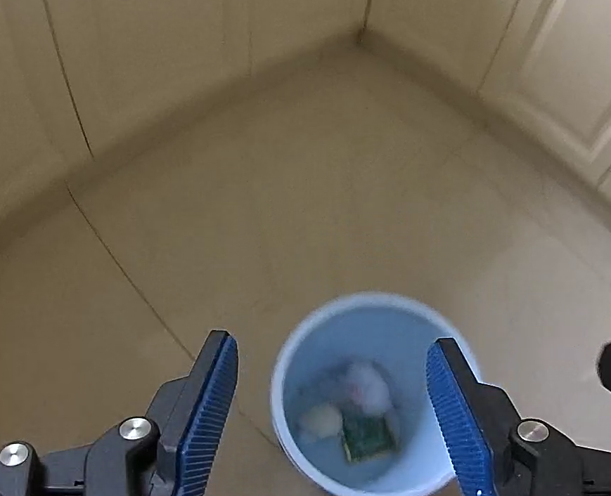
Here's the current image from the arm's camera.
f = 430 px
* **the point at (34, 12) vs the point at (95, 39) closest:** the point at (34, 12)
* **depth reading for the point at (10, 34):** 49 cm
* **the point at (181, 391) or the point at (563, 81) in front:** the point at (181, 391)
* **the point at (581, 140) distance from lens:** 90 cm
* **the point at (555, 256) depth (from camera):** 83 cm
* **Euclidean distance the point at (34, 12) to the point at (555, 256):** 107 cm
